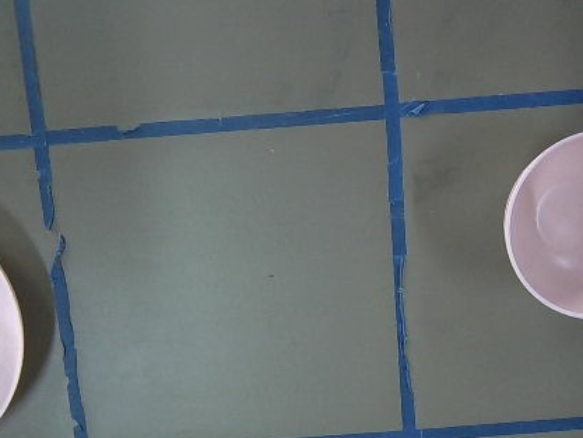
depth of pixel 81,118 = 46.2 centimeters.
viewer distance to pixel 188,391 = 48.0 centimeters.
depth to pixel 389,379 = 46.6 centimeters.
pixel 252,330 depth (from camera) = 47.0 centimeters.
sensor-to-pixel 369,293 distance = 46.0 centimeters.
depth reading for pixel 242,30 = 44.5 centimeters.
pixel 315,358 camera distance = 46.9 centimeters.
